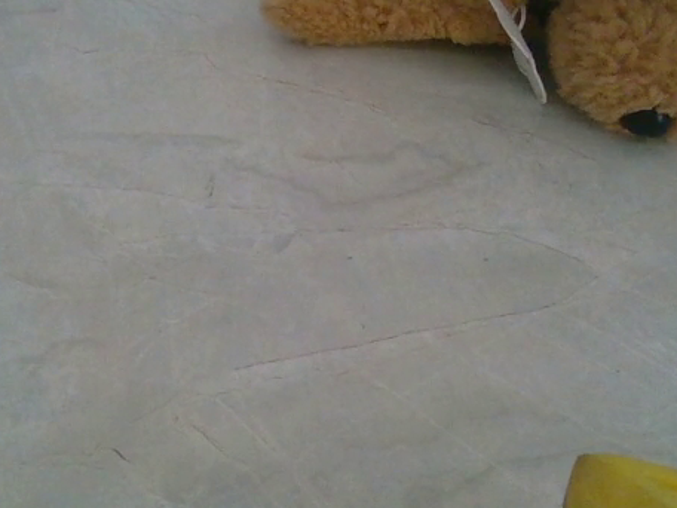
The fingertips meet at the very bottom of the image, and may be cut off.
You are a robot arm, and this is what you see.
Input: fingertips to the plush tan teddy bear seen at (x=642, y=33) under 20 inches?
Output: yes
